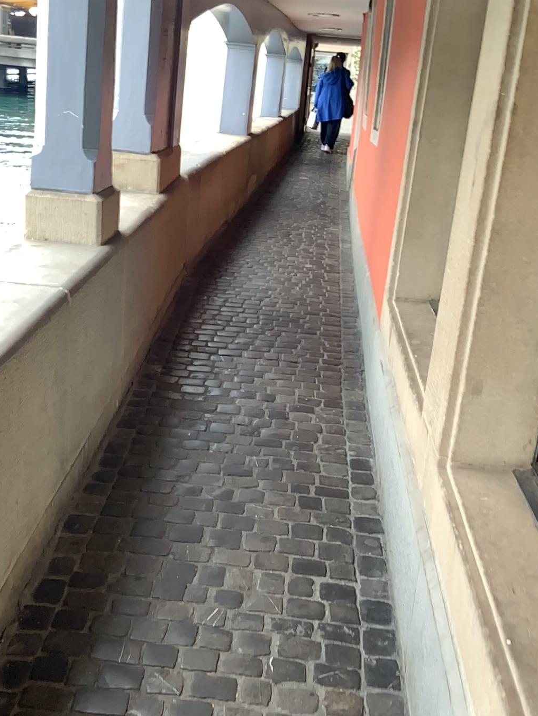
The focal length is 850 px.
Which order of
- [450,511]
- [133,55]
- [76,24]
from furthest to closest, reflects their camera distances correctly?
[133,55] → [76,24] → [450,511]

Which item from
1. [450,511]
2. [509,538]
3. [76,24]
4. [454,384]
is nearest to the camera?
[509,538]

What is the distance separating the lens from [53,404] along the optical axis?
2.38 metres

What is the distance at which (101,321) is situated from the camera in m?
2.90

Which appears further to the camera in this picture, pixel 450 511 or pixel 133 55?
pixel 133 55

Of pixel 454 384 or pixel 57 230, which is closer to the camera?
pixel 454 384

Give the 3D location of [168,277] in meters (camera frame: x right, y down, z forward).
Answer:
(-0.53, -0.43, 4.45)

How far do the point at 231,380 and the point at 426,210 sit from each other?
114 centimetres

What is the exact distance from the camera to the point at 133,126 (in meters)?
4.11

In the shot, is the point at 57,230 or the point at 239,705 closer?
the point at 239,705

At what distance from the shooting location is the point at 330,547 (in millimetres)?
2561

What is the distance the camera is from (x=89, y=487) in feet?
9.21

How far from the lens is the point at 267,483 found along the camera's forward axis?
9.56ft

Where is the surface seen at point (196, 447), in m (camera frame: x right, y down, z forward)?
(-0.27, 0.33, 3.14)

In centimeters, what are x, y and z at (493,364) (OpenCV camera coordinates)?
(50, 1, 190)

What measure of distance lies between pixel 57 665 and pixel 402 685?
2.61 ft

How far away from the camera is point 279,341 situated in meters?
4.34

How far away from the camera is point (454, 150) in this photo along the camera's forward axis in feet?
10.6

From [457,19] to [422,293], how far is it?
1020mm

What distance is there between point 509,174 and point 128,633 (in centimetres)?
140

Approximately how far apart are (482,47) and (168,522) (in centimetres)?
162

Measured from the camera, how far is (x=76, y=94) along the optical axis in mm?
2850

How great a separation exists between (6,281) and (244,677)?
1259 millimetres
